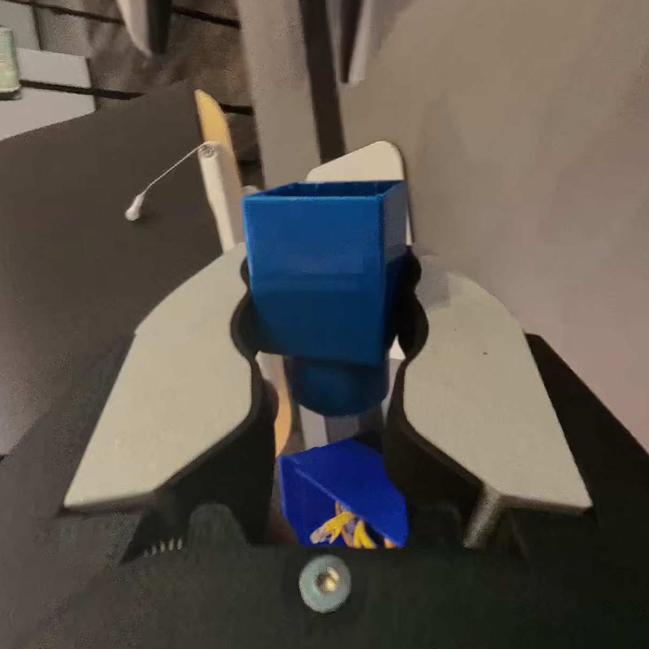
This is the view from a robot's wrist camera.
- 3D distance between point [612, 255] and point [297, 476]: 0.407 metres
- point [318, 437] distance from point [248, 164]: 1.755 metres
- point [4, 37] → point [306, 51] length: 1.194 metres
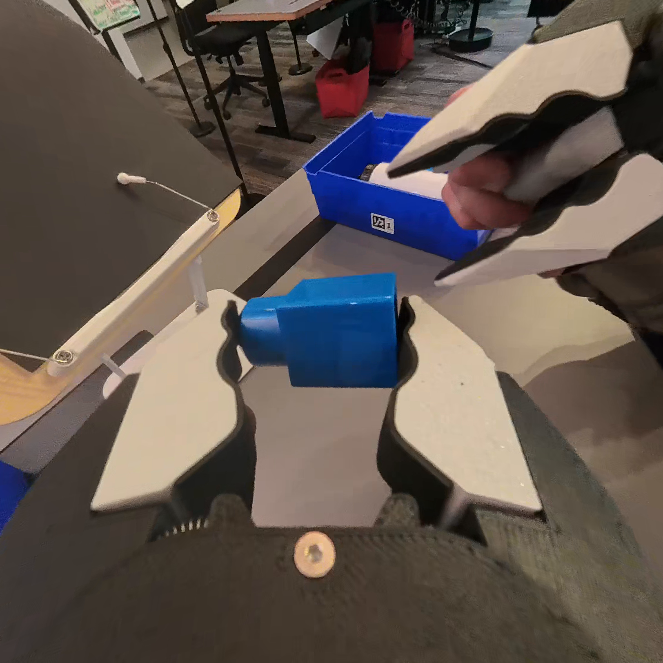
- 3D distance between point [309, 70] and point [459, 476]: 4.156 metres
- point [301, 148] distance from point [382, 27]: 1.471 metres
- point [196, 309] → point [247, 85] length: 3.214 metres
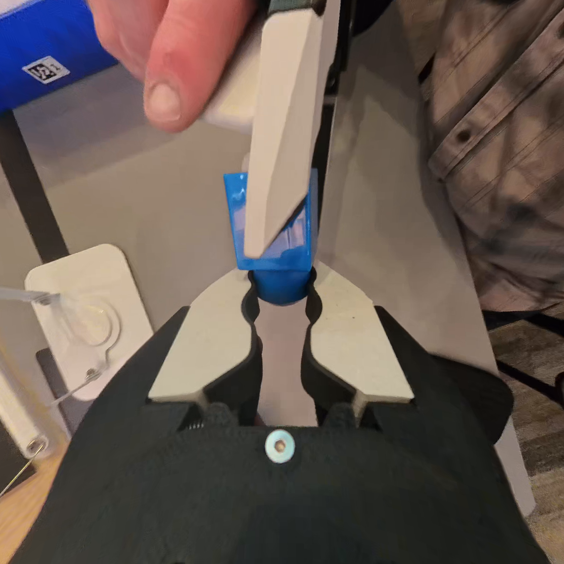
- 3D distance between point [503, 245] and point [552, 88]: 0.169 metres
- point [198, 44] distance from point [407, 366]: 0.115 metres
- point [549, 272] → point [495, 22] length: 0.304 metres
